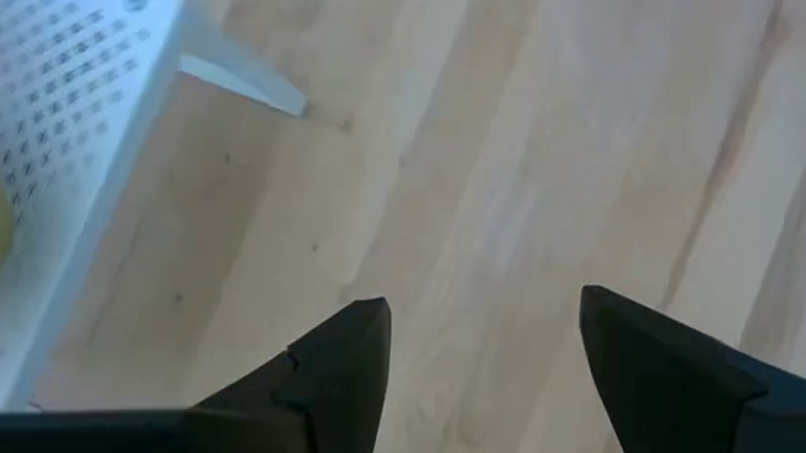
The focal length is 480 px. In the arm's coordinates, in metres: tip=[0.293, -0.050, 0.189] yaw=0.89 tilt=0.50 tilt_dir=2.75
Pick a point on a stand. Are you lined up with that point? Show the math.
Stand: pixel (53, 129)
Where the gripper would land: (503, 291)
Error right in the image ~ -0.213 m
Error up in the image ~ 0.081 m
Image right, in the arm's axes = (cos(yaw), sin(yaw)) = (cos(0.89), sin(0.89)) = (0.629, 0.777)
Image up, in the arm's axes = (-sin(yaw), cos(yaw)) = (-0.777, 0.629)
Move = error right * image right + error up * image up = -0.213 * (0.629, 0.777) + 0.081 * (-0.777, 0.629) = (-0.197, -0.115) m
New position = tip + move = (0.293, -0.050) + (-0.197, -0.115) = (0.096, -0.165) m
Distance to move = sqrt((-0.197)**2 + (-0.115)**2) = 0.228 m
Lined up (within 0.02 m)? 0.228 >= 0.02, so no
